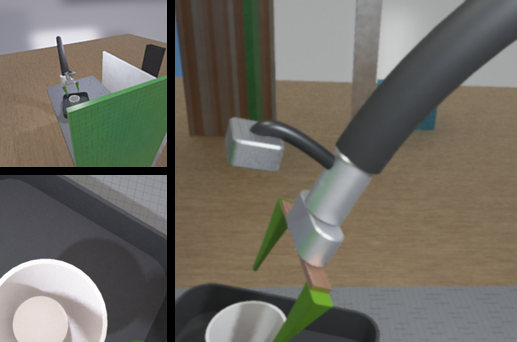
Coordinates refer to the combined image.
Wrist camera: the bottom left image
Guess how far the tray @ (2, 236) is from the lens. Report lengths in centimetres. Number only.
29

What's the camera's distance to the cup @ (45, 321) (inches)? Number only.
11

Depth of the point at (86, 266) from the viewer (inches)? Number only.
12

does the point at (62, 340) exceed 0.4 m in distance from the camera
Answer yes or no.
No

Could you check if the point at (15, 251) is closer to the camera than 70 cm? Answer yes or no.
Yes

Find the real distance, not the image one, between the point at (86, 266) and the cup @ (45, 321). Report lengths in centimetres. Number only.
7

